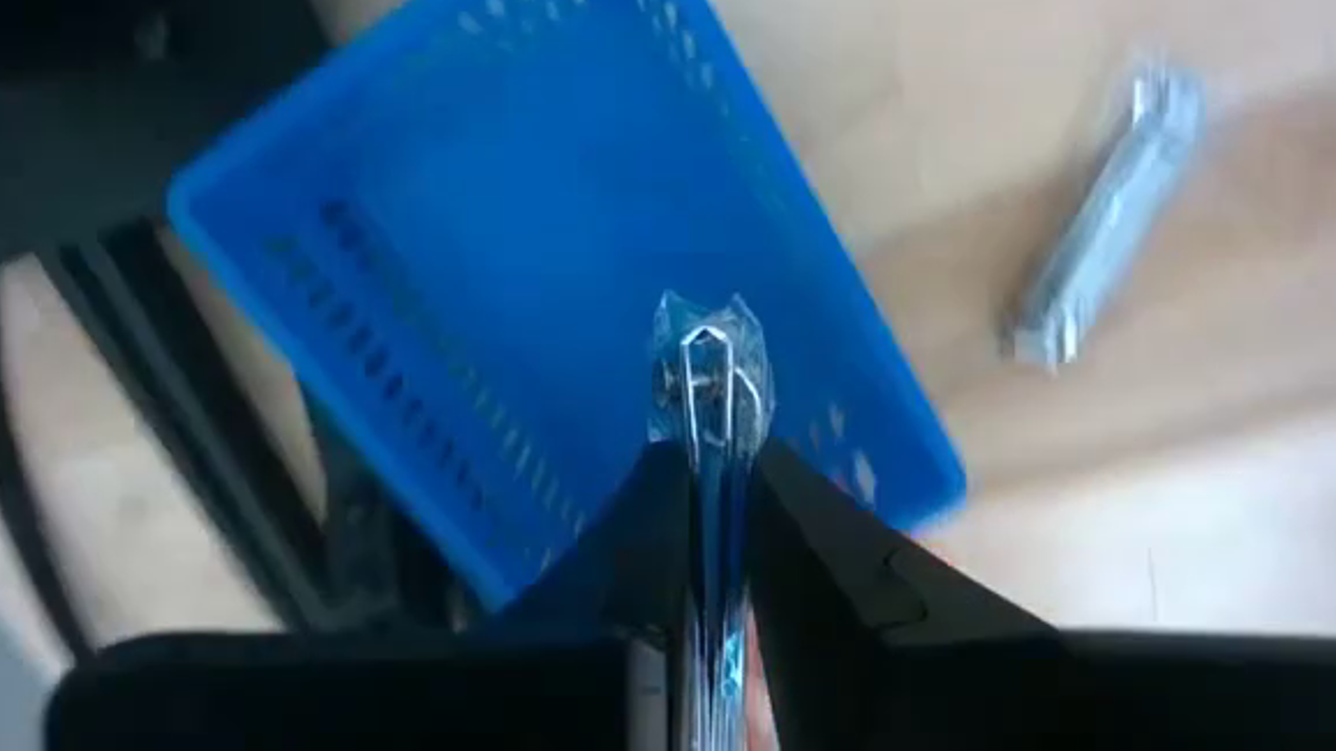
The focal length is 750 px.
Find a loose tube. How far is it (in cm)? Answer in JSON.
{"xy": [1103, 211], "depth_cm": 20.6}
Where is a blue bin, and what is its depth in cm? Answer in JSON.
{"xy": [491, 266], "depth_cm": 21.1}
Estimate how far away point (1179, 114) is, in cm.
20.1
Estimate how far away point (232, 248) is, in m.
0.159
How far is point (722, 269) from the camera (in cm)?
21.2
